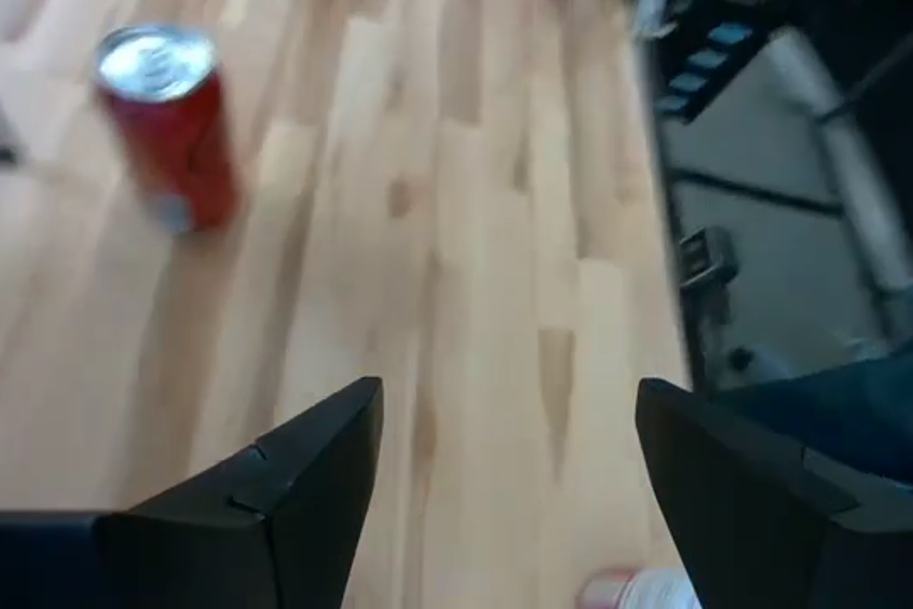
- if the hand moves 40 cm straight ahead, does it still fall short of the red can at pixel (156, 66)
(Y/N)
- N
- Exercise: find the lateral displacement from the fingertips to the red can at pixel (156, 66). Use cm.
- left: 17.0 cm
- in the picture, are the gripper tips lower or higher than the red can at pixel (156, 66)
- lower
